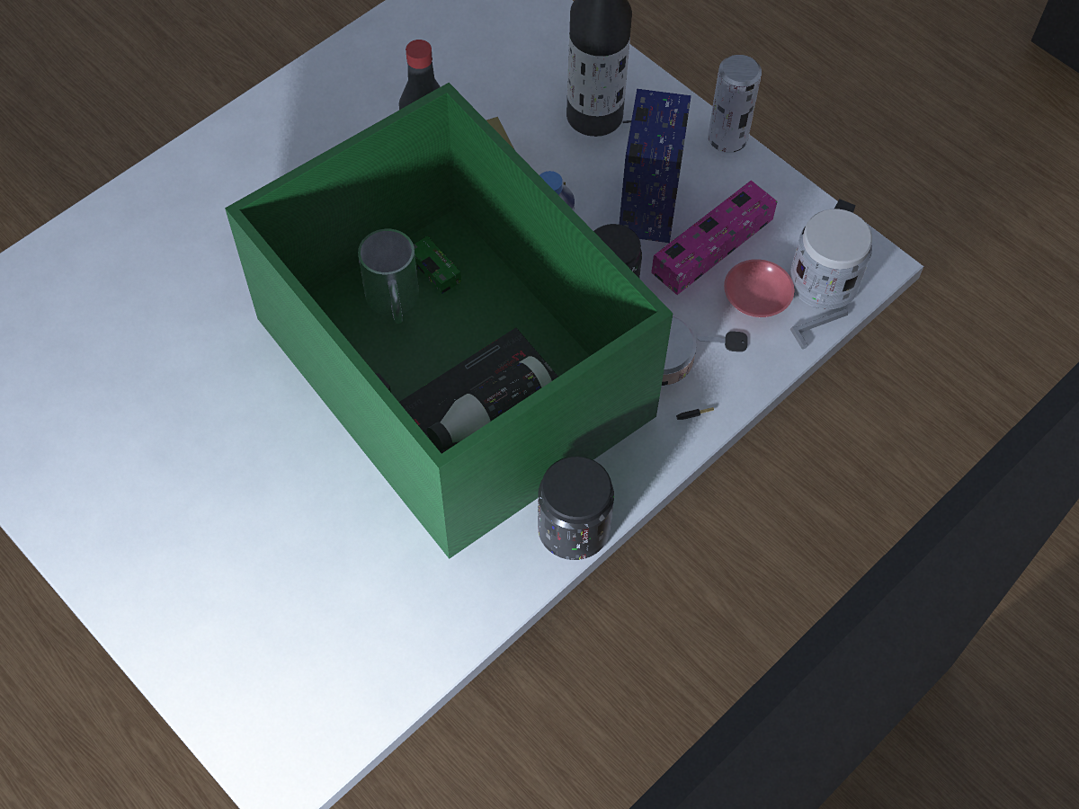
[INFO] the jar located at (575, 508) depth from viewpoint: 1.5 m
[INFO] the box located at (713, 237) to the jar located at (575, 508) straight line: 0.4 m
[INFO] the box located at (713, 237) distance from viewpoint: 1.8 m
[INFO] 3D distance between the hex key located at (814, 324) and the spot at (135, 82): 1.9 m
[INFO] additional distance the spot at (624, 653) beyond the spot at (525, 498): 0.8 m
